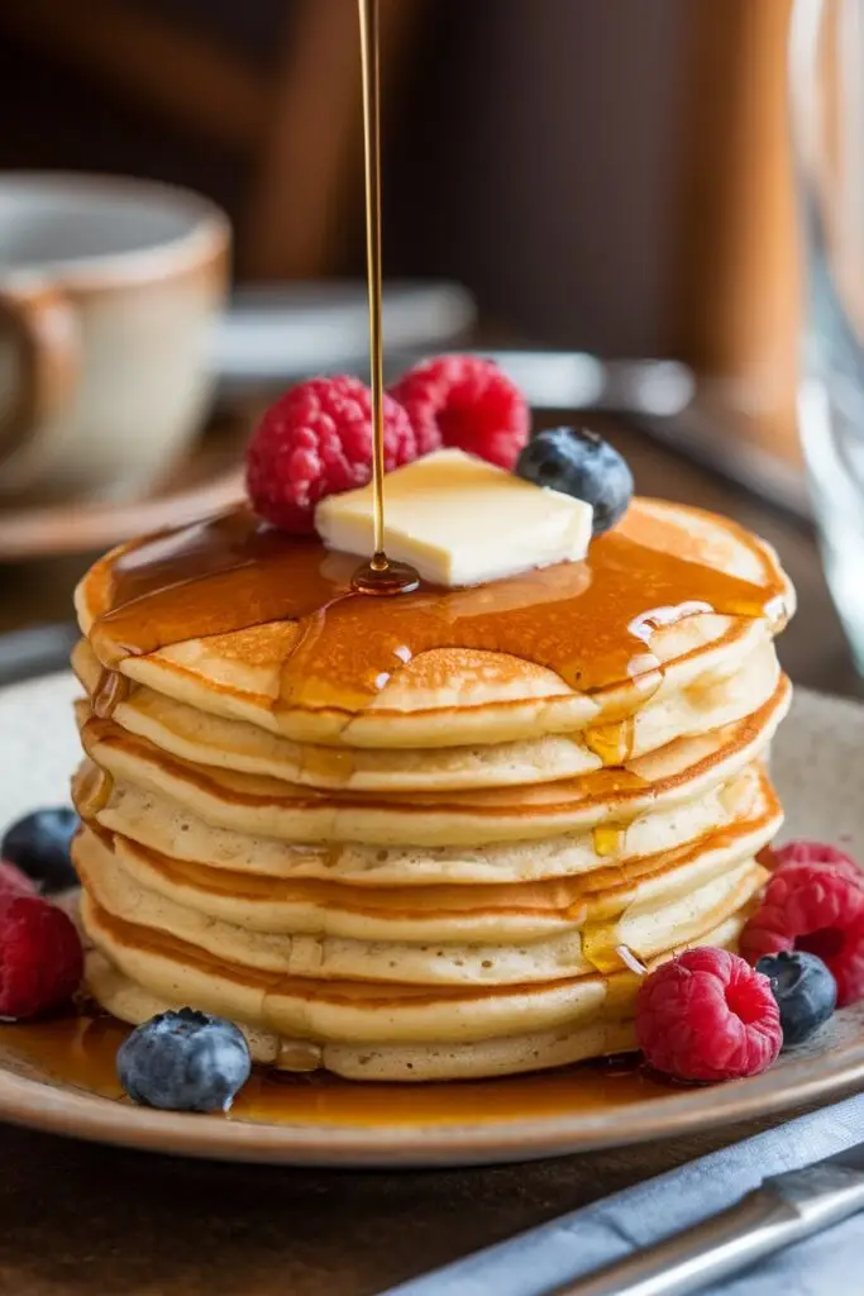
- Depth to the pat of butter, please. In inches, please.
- 15.9 inches.
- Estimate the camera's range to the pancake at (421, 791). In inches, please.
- 14.8 inches.
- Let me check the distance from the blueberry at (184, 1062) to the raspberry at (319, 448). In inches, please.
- 3.8 inches.
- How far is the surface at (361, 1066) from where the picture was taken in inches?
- 15.2 inches.
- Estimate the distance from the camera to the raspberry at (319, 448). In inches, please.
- 16.6 inches.
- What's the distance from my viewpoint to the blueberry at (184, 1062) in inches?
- 14.5 inches.
